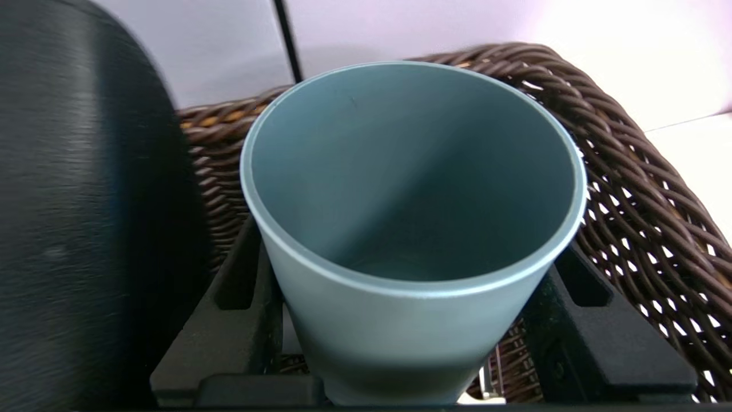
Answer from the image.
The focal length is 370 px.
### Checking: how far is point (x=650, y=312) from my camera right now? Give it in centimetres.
~13.3 cm

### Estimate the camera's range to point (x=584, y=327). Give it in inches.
~3.0 in

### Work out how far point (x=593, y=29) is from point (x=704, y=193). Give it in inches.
~6.2 in

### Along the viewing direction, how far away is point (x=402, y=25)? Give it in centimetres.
~13.8 cm

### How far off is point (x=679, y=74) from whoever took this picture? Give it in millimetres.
~207 mm

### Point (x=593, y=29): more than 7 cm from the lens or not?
yes

